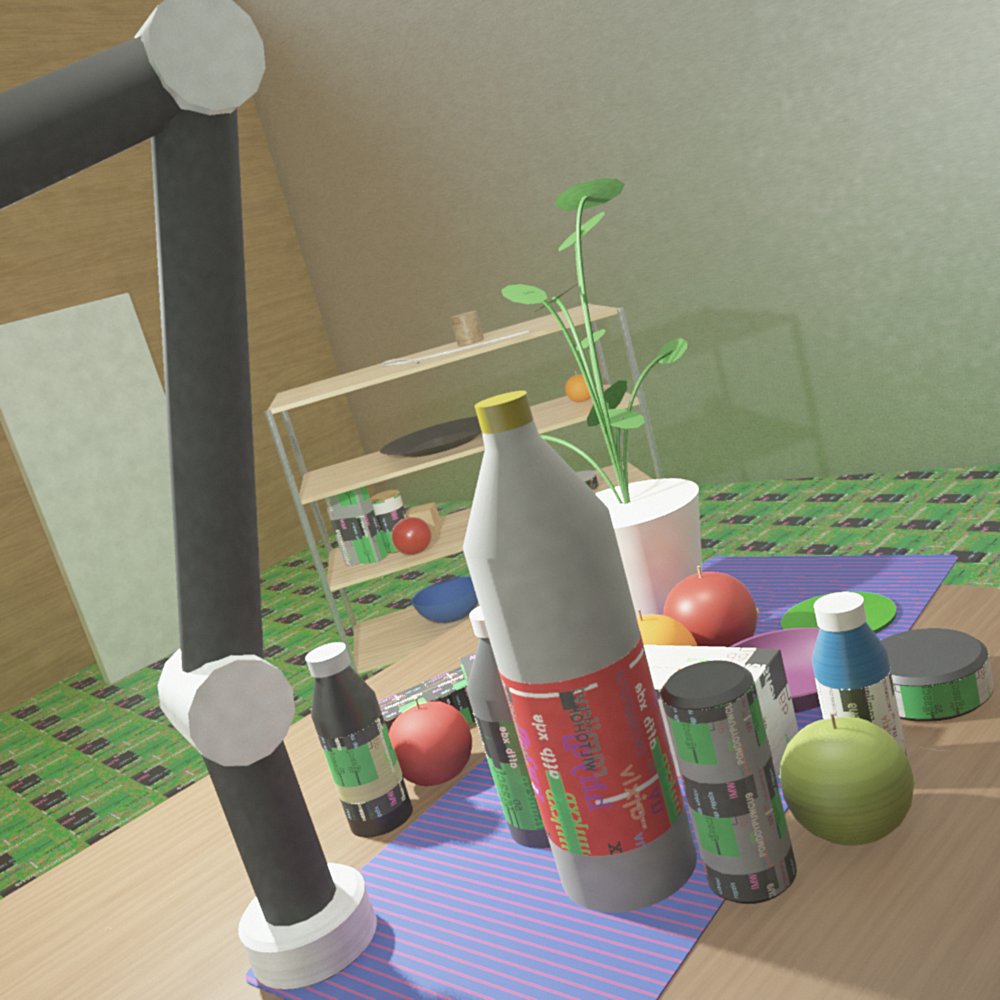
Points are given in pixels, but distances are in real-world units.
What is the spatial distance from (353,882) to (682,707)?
0.829 feet

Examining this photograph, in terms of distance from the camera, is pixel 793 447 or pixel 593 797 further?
pixel 793 447

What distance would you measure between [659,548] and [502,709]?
0.310 metres

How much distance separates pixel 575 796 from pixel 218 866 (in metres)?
0.345

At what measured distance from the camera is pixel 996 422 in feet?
10.860

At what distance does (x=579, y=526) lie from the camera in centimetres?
56.4

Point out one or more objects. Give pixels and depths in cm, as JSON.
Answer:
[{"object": "bottle", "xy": [356, 745], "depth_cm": 75.5}]

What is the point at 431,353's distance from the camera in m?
2.167

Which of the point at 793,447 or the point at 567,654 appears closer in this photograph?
the point at 567,654

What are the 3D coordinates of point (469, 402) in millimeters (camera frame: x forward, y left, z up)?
(4577, 136, 434)

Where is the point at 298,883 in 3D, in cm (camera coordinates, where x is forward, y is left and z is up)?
(62.8, 12.3, -23.4)

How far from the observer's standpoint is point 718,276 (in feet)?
12.080

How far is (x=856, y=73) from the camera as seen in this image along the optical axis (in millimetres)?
3181

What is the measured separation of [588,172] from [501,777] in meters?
3.455

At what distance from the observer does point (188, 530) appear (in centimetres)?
58.7

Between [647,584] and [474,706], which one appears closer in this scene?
[474,706]

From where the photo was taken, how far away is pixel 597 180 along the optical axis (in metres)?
0.895

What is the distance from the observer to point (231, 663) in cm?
58.5
